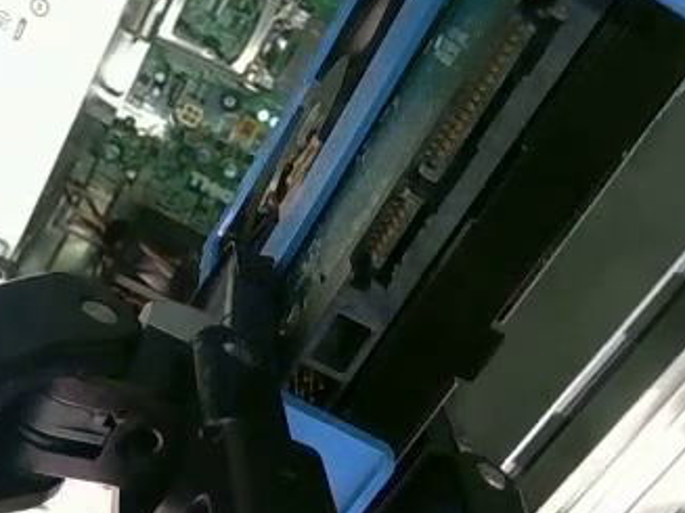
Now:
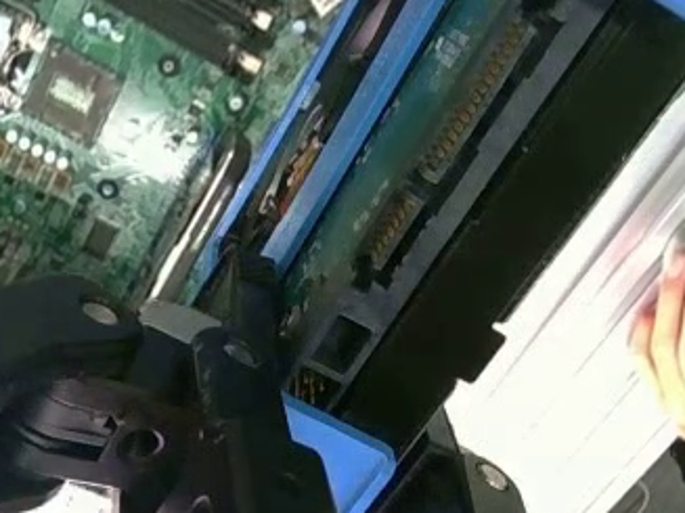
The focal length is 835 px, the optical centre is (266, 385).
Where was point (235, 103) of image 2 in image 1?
hidden
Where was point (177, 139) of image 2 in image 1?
hidden
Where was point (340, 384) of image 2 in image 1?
moved
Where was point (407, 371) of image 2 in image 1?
moved
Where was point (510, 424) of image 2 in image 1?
out of view
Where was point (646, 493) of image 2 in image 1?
out of view
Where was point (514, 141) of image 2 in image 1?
moved
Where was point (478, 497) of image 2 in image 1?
on the gripper
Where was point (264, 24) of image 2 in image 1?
hidden
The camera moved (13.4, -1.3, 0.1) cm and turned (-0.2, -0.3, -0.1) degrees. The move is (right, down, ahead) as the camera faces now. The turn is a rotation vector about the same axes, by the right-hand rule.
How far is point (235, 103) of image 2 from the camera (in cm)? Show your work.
In image 1: hidden, so can't triangulate
Estimated depth ≈ 43.2 cm
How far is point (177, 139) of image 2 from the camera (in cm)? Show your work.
In image 1: hidden, so can't triangulate
Estimated depth ≈ 44.4 cm
